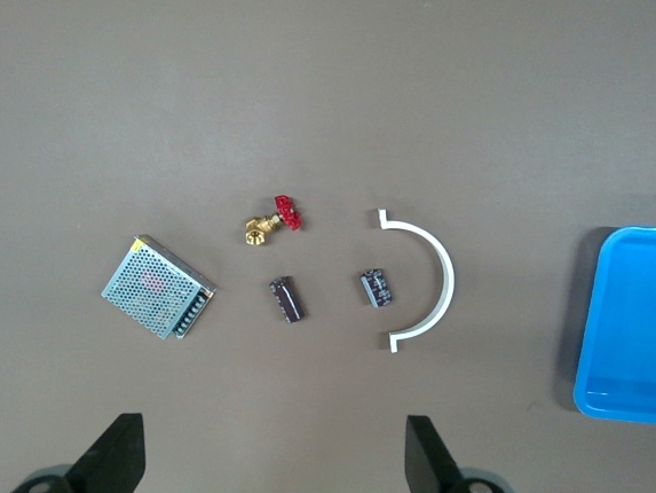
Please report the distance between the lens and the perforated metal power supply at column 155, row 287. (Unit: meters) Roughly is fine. 0.62
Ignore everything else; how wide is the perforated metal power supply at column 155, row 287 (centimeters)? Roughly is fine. 13
